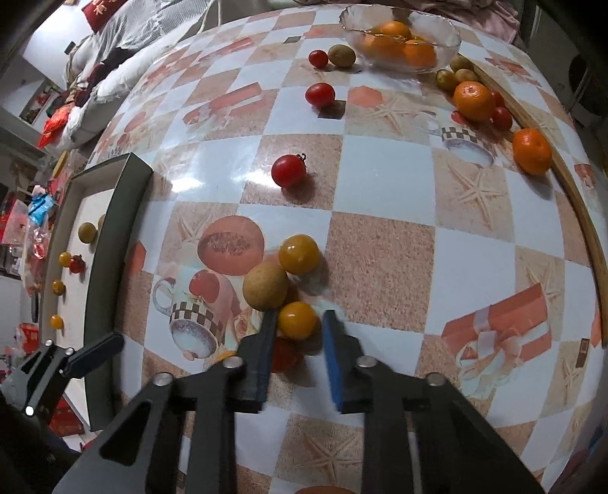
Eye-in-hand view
1. More than 33 millimetres wide: is that true of the yellow tomato near (298, 321)?
no
2. Report the point-to-point distance between the brown fruit near (266, 282) and the small red tomato near (319, 95). Measure in millimetres. Number only.
145
3. distance camera the small red tomato near (319, 95)
Measure in millimetres. Number only.
148
